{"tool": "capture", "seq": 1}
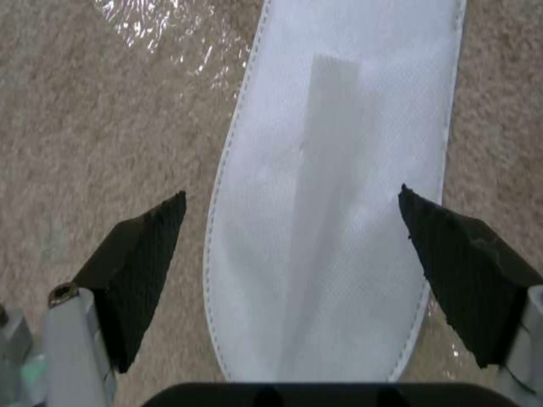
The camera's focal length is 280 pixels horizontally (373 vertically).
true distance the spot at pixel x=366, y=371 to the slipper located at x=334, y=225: 5.4 cm.
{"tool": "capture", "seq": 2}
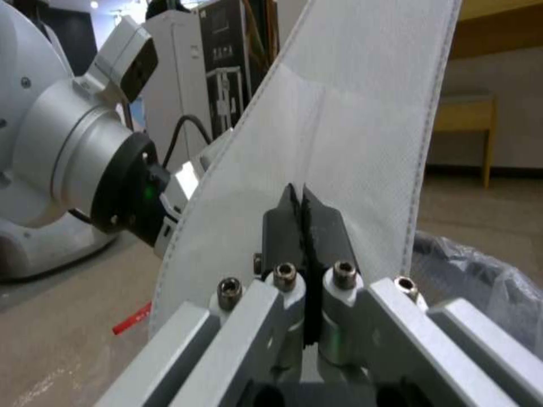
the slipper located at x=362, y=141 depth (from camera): 15.6 cm.
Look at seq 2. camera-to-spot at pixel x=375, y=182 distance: 14.8 cm.
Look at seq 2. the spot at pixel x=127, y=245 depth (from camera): 146.3 cm.
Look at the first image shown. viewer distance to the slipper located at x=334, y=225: 12.9 cm.
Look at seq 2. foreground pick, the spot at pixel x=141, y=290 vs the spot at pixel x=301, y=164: The spot at pixel x=301, y=164.
